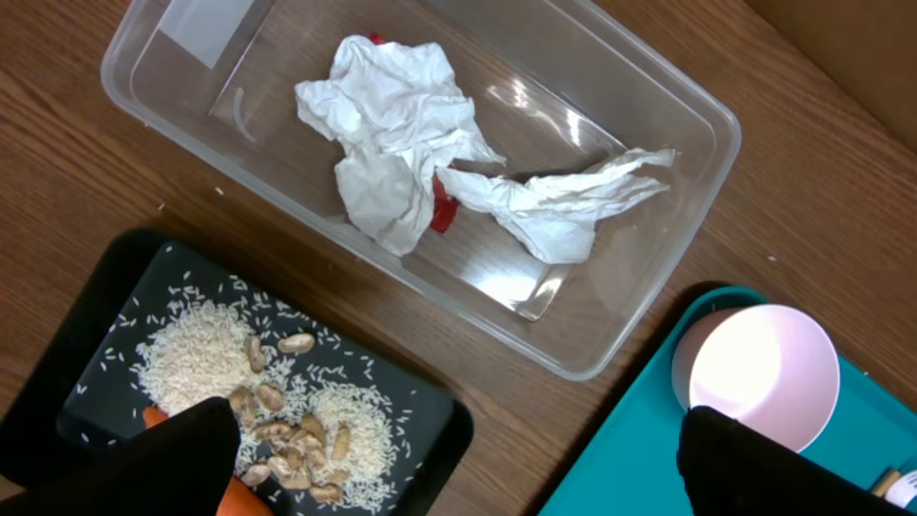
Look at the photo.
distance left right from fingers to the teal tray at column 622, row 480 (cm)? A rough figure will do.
right: 13
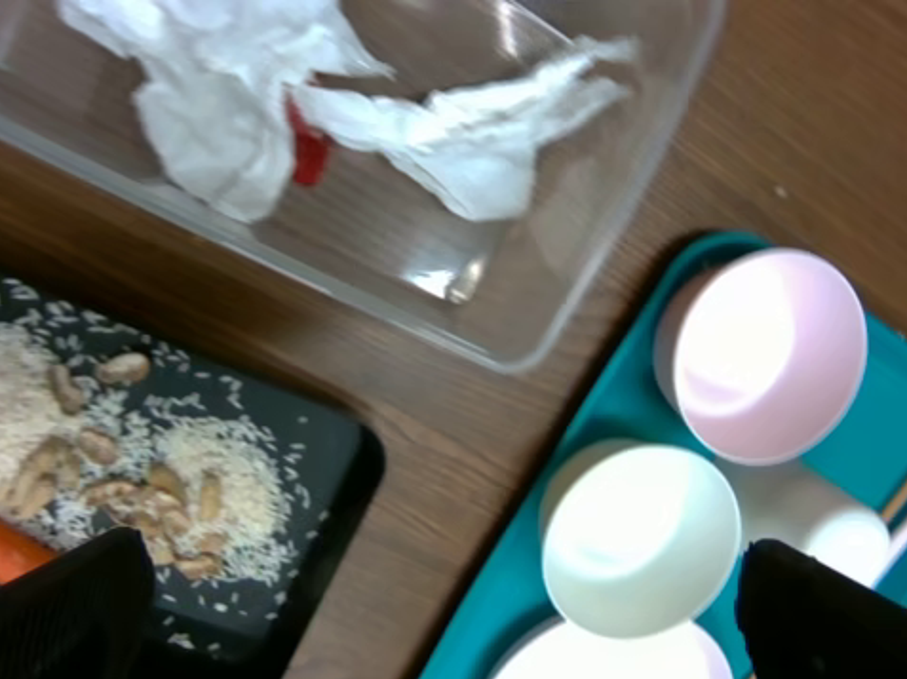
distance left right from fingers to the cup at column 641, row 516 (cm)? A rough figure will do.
right: 12
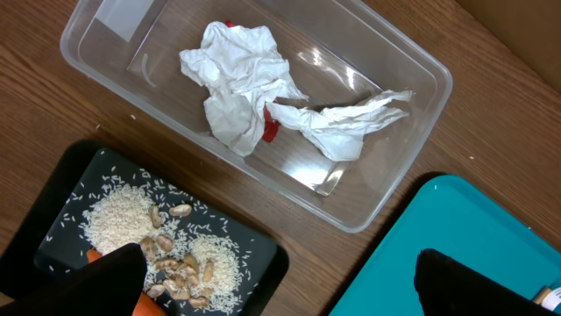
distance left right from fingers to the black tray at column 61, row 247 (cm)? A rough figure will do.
left: 26
